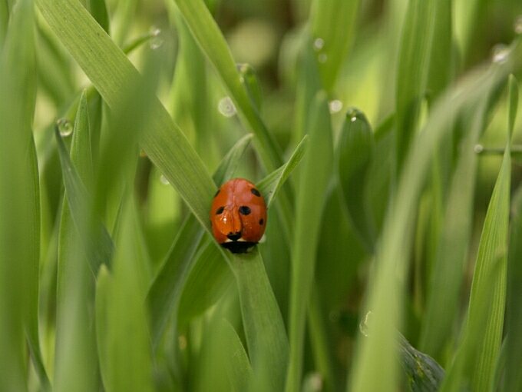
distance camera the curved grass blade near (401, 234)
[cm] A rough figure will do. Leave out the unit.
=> 9
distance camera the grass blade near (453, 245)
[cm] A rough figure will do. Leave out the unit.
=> 12
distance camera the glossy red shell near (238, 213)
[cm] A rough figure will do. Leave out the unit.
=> 11
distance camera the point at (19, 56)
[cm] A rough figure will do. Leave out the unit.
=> 10
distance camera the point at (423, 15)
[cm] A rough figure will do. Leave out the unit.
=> 12
